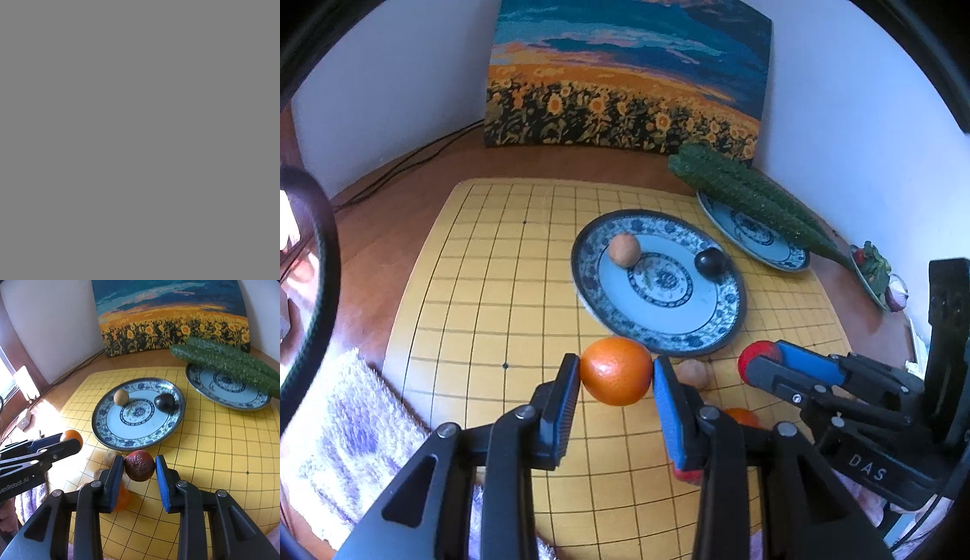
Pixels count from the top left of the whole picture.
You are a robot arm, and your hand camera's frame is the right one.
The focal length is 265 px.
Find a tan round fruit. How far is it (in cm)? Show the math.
Position in the image: (624, 250)
Edges: (610, 240), (638, 259)
Span in pixels = sqrt((638 - 610)^2 + (259 - 240)^2) = 34 px
Real span: about 2.6 cm
Distance from the camera = focal length * real span / span in pixels = 265 * 2.6 / 34 = 20.3 cm
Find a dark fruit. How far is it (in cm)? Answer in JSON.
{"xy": [709, 262], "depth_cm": 20.8}
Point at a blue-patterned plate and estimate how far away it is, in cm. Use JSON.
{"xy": [590, 242], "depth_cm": 21.2}
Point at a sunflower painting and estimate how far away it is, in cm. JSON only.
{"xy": [625, 86], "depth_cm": 30.8}
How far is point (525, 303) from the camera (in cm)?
17.8
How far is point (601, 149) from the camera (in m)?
0.36
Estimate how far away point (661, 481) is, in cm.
12.6
